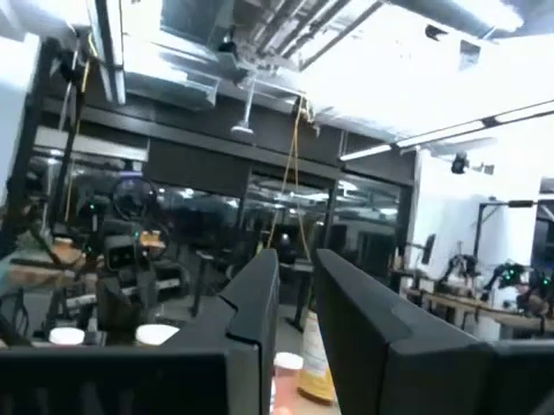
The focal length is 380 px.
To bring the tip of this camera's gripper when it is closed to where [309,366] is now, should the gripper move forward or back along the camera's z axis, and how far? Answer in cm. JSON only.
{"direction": "forward", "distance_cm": 29.3}

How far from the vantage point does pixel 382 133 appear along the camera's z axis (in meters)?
4.262

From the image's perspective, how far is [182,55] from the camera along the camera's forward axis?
3360 mm

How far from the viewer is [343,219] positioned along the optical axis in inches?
161.63

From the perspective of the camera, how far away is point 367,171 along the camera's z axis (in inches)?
168.73

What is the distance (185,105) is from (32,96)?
133.5 centimetres

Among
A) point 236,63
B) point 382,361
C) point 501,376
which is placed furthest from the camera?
point 236,63

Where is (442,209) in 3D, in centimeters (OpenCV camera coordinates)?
(168.3, 1.7, 384.2)

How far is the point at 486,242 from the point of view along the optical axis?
3425 millimetres

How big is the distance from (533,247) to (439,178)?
1.128m

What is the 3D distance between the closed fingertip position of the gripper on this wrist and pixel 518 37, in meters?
3.011

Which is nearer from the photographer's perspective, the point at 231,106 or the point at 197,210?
the point at 197,210

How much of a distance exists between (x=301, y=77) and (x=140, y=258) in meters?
3.229

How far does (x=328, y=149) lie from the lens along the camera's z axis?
13.772 ft

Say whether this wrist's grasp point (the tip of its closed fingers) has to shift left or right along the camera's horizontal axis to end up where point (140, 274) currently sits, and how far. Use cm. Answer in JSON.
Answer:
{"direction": "left", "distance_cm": 22.4}

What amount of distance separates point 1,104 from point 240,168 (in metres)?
2.154

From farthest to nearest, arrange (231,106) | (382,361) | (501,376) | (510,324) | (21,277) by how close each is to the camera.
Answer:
(231,106)
(510,324)
(21,277)
(382,361)
(501,376)

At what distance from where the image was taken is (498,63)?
9.978ft

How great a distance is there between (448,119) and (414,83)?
0.705m

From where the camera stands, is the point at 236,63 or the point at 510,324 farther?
the point at 236,63

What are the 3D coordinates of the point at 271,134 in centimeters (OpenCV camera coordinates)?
(-5.8, -78.5, 403.3)

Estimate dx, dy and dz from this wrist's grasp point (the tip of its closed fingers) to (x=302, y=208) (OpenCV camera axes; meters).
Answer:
(0.264, -0.013, 3.892)

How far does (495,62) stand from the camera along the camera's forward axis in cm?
303.2

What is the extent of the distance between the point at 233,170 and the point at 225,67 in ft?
3.228

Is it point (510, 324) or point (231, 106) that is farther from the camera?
point (231, 106)

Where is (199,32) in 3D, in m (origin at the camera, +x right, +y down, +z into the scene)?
(-0.640, -1.434, 3.057)

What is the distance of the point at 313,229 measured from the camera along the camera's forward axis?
3995mm
